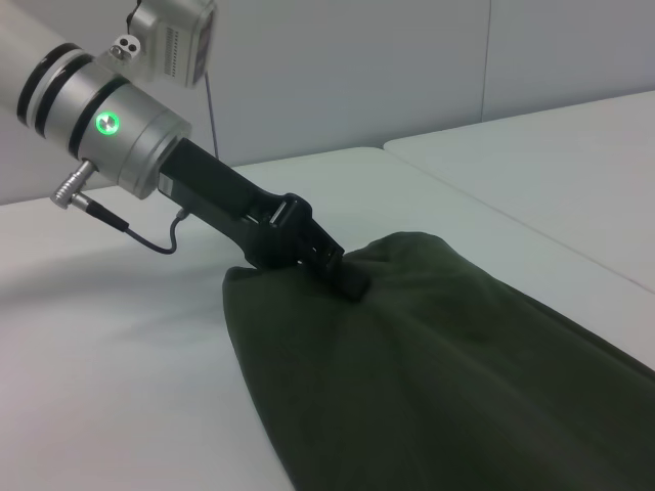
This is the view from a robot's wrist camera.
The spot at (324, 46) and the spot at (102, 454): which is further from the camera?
The spot at (324, 46) is the farther one.
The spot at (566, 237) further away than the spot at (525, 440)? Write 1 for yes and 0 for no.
1
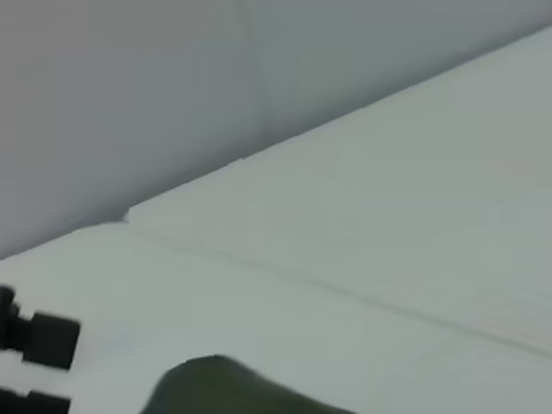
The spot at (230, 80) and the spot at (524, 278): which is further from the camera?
The spot at (230, 80) is the farther one.
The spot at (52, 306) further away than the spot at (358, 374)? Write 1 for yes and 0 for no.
1
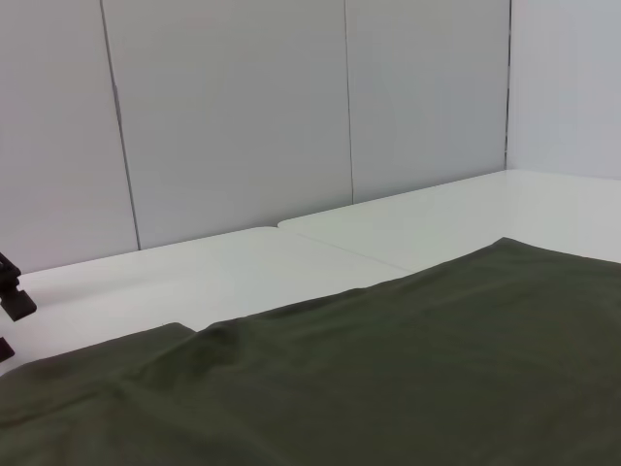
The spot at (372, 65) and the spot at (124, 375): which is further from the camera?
The spot at (372, 65) is the farther one.
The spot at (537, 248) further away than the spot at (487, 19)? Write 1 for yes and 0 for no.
0
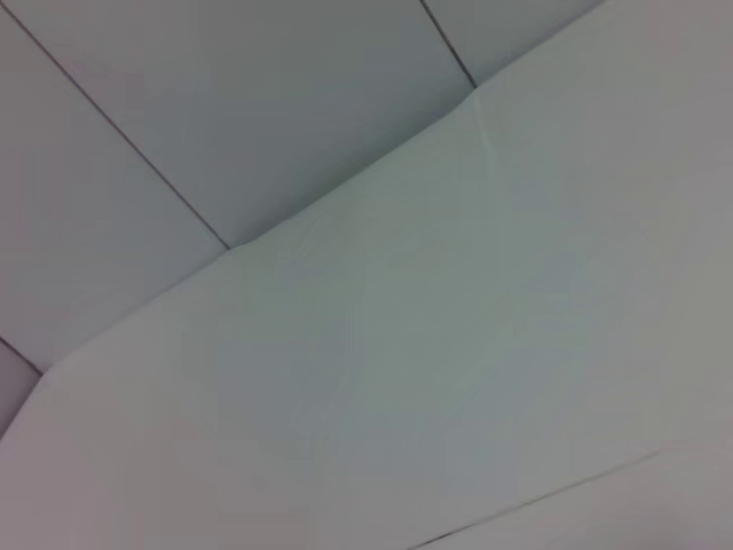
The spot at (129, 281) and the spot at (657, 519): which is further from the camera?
The spot at (129, 281) is the farther one.
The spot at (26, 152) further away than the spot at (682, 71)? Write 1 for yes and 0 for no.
1
